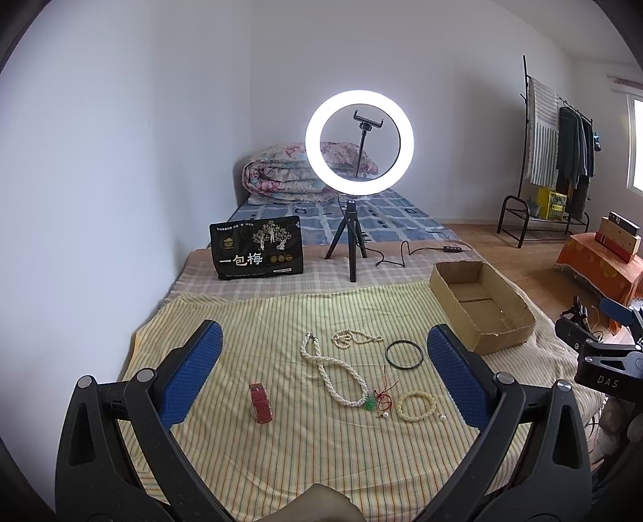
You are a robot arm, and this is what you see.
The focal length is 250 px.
Operator: Out of the folded quilt @ x=281, y=173 and the red watch strap @ x=260, y=402, which is closer in?
Robot: The red watch strap
Operator: What's the camera depth reading for the yellow striped cloth @ x=281, y=454?
Robot: 241 mm
Operator: Check whether the distance from the camera to point x=415, y=441 is below 100 mm. Yes or no?
Robot: No
Operator: At what distance from the camera does the black snack bag @ x=257, y=248 appear?
Robot: 615 mm
Operator: Compare point x=324, y=290 with point x=370, y=265: which one is closer to the camera?
Robot: Point x=324, y=290
Operator: Can you see whether point x=309, y=267 or point x=371, y=220 is farther from the camera?
Robot: Point x=371, y=220
Operator: How much is the distance from point x=415, y=441 to the yellow striped cloth @ x=281, y=454?
Robot: 181 mm
Operator: Order point x=508, y=330 and point x=489, y=115 by distance to the camera: which is closest?
Robot: Point x=508, y=330
